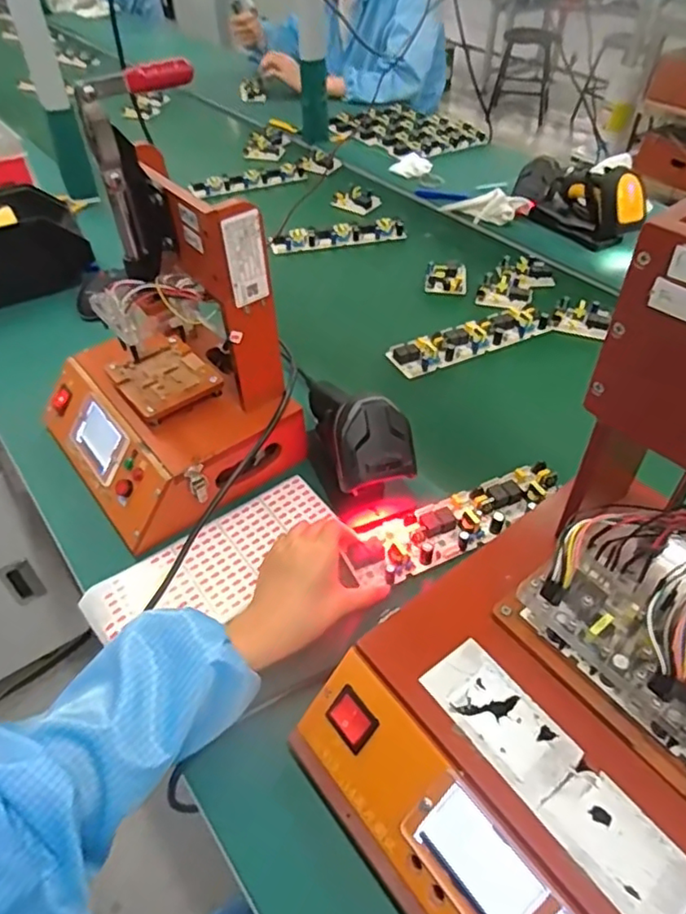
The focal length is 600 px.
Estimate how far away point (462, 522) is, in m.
0.587
